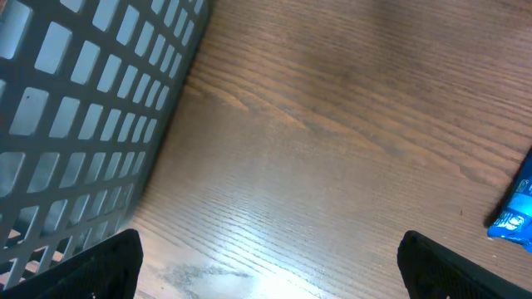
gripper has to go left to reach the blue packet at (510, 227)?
No
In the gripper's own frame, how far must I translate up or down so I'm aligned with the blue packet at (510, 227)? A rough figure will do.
11 centimeters down
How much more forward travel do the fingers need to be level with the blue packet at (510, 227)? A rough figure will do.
13 centimeters
